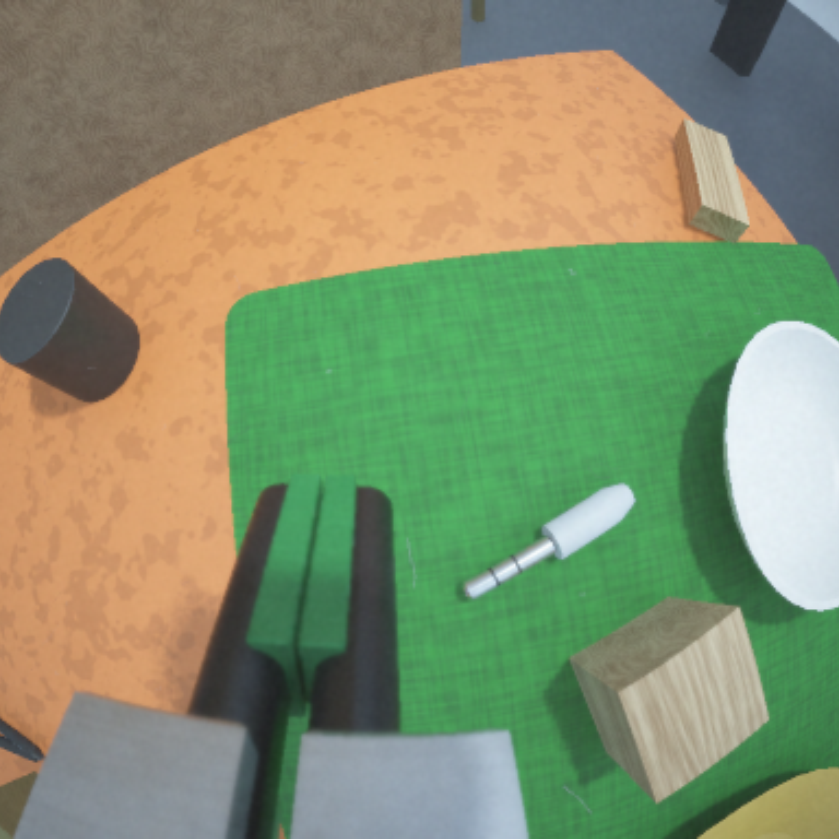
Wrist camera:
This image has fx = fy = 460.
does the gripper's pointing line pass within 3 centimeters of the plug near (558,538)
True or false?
false
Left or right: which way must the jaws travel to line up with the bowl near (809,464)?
right
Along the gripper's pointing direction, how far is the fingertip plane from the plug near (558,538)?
1.5 centimeters
